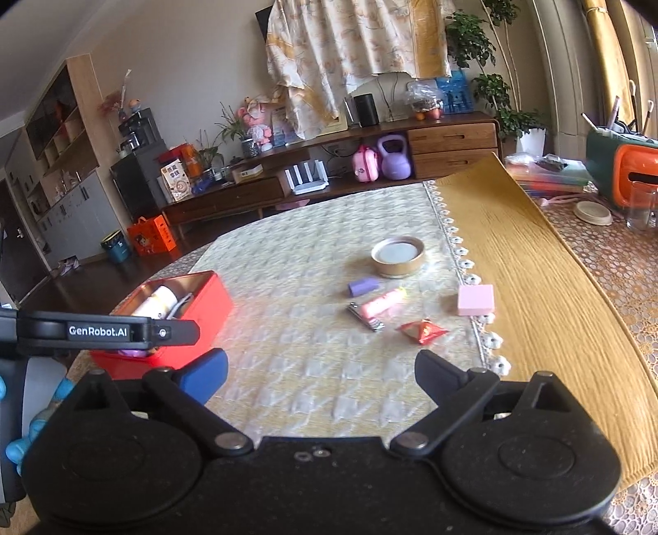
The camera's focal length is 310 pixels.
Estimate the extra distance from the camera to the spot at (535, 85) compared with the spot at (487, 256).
Depth difference is 762 millimetres.
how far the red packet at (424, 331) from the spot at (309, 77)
My estimate is 1860 millimetres.
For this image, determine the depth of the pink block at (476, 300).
Approximately 307 millimetres.
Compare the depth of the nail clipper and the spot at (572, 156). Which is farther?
Looks like the spot at (572, 156).
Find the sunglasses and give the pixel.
I can't see the sunglasses here.
